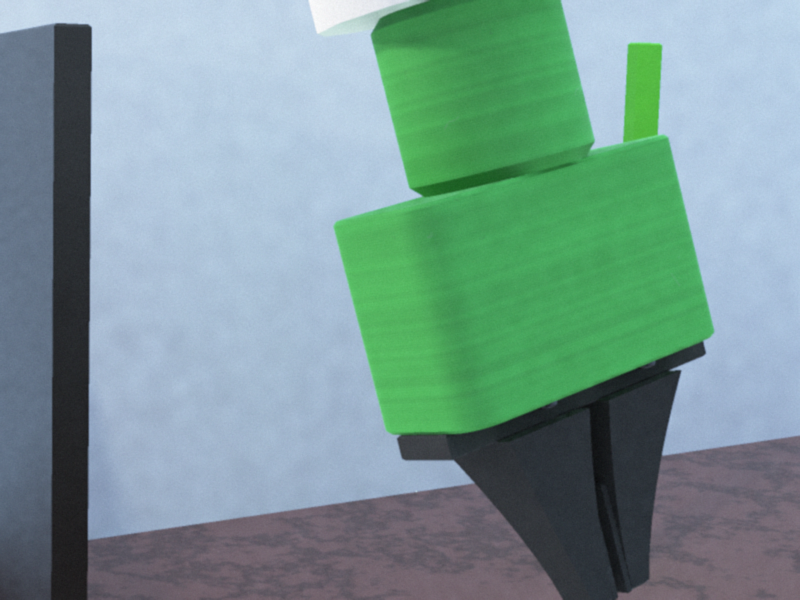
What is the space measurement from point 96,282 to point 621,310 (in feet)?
10.189

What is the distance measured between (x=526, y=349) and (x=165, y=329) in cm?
320.2

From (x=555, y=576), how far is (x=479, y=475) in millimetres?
33

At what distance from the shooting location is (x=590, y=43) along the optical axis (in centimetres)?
414.9

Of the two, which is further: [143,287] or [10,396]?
[143,287]

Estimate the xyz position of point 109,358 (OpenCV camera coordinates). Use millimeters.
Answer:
(-607, 122, 3466)

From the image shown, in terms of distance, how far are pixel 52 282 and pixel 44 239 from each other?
9.5 cm

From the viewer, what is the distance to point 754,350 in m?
4.650

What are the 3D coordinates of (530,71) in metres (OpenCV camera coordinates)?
(0.030, -0.052, 0.381)

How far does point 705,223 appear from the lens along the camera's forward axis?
4.472 meters

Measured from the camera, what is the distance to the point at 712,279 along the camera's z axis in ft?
14.811

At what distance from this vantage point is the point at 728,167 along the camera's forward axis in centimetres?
449.8

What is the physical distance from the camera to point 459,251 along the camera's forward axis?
0.368 metres

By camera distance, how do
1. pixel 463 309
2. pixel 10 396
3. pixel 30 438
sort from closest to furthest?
pixel 463 309, pixel 30 438, pixel 10 396

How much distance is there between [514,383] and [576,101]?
6.9cm

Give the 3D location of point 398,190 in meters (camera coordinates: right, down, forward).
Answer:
(-0.003, -0.254, 3.854)

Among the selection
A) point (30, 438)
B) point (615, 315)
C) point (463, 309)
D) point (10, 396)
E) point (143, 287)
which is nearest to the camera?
point (463, 309)

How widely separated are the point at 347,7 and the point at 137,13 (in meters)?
3.120

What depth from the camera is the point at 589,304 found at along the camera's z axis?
0.391 metres

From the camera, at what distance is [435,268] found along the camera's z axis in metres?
0.367

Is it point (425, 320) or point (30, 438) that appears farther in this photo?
point (30, 438)

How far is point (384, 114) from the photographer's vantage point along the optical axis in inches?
149.77
